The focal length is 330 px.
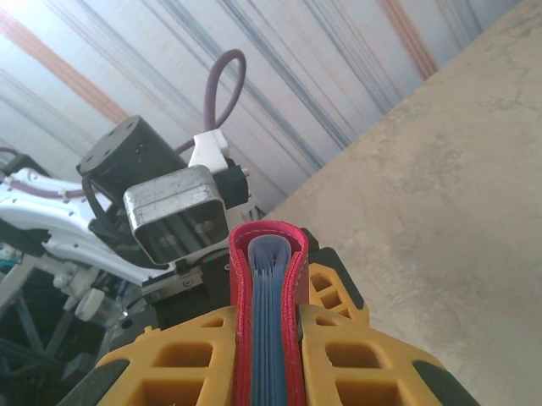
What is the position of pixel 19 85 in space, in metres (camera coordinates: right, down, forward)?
(-0.456, -0.210, 0.603)

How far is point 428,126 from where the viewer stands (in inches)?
21.57

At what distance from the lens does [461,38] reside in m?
0.663

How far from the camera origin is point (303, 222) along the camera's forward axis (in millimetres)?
624

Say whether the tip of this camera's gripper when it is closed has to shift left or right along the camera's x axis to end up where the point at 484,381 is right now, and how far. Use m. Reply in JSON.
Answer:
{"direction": "right", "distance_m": 0.188}

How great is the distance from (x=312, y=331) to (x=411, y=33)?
729 millimetres

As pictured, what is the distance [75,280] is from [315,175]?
3.368ft

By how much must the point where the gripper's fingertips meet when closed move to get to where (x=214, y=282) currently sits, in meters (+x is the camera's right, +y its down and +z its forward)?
(-0.032, 0.014, 0.099)

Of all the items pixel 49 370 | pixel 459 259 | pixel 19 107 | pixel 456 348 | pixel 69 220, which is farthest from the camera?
pixel 49 370

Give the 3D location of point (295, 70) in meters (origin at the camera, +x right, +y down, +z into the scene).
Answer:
(0.053, -0.258, 0.657)

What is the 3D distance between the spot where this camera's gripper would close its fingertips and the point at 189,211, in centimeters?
6.9

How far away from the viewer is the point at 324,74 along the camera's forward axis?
669 millimetres

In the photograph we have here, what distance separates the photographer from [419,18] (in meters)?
0.638

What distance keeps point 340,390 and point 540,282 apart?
1.136 feet

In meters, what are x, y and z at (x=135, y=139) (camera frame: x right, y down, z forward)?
(-0.089, -0.041, 0.222)

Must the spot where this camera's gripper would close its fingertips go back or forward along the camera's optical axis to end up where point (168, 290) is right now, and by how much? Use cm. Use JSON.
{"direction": "forward", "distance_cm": 9.9}

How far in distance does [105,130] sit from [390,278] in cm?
59.1

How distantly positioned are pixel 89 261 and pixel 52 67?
1.243 ft

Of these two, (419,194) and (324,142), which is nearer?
(419,194)

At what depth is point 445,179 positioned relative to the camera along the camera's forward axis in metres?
0.454

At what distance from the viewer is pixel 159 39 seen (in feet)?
1.962

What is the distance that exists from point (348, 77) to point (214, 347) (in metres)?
0.692

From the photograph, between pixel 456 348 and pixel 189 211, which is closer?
pixel 189 211

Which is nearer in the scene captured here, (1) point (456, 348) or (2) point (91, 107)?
(1) point (456, 348)

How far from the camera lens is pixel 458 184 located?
1.426 ft

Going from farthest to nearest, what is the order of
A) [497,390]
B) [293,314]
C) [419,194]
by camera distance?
[419,194], [497,390], [293,314]

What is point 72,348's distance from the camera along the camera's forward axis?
3.105 metres
